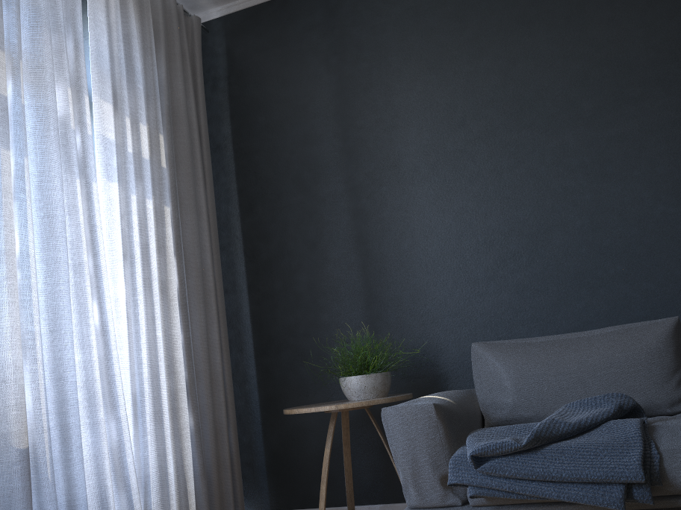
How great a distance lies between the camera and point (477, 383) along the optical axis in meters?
2.94

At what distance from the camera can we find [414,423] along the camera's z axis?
2389 millimetres

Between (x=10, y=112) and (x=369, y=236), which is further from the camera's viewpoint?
(x=369, y=236)

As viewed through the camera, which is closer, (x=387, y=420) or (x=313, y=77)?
(x=387, y=420)

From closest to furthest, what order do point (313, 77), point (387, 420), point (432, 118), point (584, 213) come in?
point (387, 420) < point (584, 213) < point (432, 118) < point (313, 77)

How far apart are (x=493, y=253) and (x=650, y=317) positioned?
2.48ft

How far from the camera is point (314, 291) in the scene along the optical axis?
3560 millimetres

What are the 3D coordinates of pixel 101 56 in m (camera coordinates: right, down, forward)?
(-1.02, -0.85, 2.82)

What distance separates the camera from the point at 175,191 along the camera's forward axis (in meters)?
3.10

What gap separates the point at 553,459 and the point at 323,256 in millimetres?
1736

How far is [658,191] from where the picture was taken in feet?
10.1

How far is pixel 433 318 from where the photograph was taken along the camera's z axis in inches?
131

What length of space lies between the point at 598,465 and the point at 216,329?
1.83 m

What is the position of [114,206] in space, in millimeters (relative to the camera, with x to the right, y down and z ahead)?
(-924, -197, 2693)

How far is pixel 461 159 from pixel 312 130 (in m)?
0.85

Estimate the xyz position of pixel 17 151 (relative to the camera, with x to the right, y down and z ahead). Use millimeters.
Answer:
(-1076, -345, 2191)

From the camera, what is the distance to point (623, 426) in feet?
7.34

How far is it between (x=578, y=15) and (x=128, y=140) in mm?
2248

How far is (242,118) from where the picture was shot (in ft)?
12.6

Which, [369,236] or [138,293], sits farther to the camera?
[369,236]

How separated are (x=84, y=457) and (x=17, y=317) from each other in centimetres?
55

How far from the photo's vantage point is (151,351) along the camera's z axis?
9.01ft

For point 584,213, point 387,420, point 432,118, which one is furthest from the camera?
point 432,118
